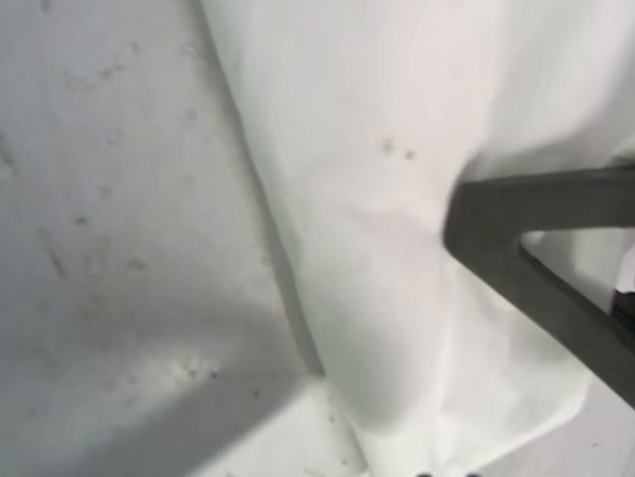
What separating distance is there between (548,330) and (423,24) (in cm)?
6.4

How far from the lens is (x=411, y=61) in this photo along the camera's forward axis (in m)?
0.09

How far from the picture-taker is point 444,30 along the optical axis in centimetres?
8.9

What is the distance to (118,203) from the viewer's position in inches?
3.54

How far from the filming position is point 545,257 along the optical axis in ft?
0.36

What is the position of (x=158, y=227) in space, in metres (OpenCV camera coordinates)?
(-0.024, -0.002, 0.094)

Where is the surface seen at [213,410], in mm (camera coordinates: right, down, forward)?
(-18, 30, 108)

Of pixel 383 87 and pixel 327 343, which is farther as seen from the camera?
pixel 327 343

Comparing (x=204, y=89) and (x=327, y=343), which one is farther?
(x=327, y=343)

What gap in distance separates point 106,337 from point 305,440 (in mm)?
48

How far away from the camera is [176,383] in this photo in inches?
4.06

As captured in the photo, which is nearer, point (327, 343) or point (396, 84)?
point (396, 84)

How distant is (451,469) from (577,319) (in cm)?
5.8

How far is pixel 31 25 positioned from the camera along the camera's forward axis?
0.08 metres

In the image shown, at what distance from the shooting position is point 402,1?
8.5cm

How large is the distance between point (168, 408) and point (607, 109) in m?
0.10

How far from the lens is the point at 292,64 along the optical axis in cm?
8.6

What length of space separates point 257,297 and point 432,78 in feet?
0.17

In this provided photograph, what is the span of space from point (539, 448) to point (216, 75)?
0.15m

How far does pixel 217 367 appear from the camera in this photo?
10.6 cm

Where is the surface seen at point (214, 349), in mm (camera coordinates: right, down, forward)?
(-17, 19, 105)
